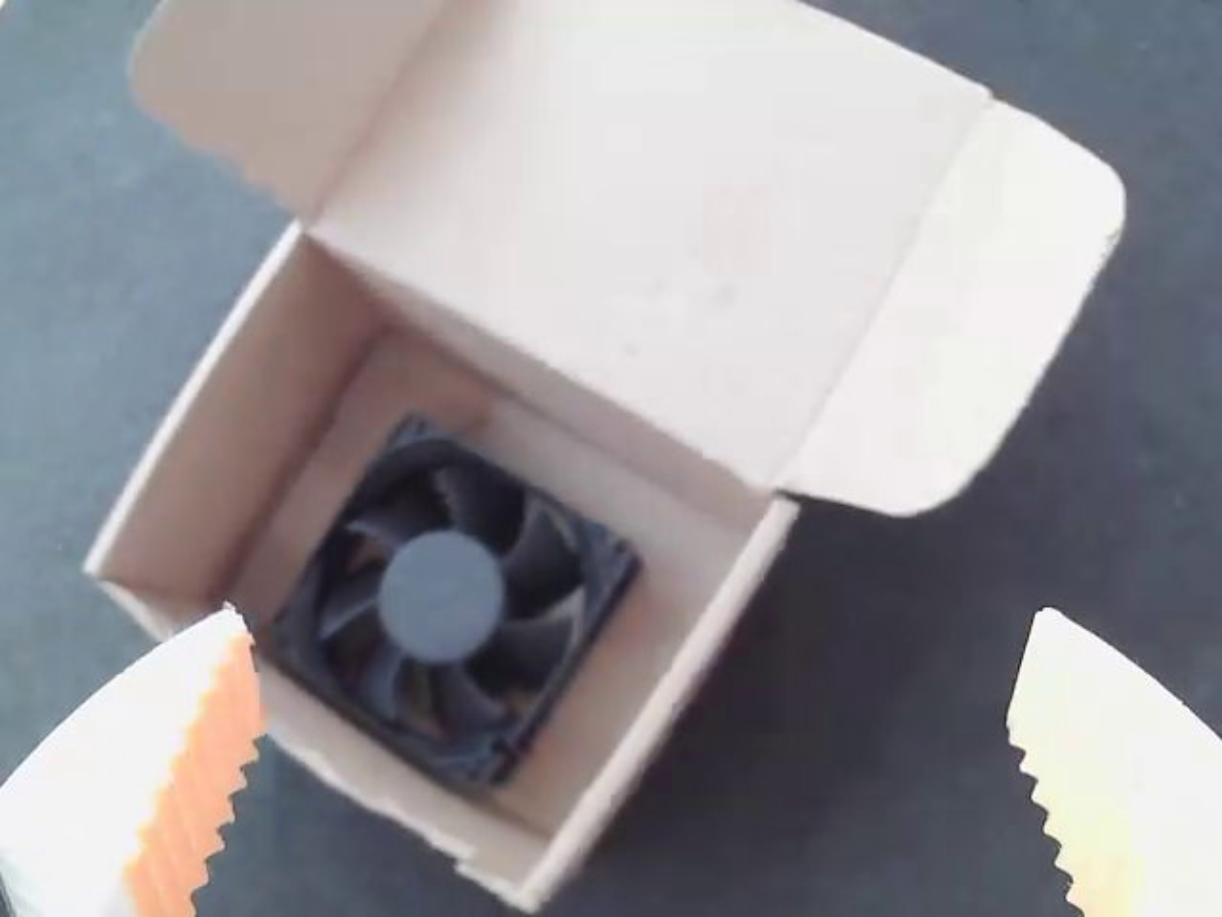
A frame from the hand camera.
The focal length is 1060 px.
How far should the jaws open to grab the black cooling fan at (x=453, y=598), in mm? 94 mm or so.
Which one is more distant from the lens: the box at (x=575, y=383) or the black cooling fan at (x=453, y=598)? The black cooling fan lies farther out.
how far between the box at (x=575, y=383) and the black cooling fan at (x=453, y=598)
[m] approx 0.09 m
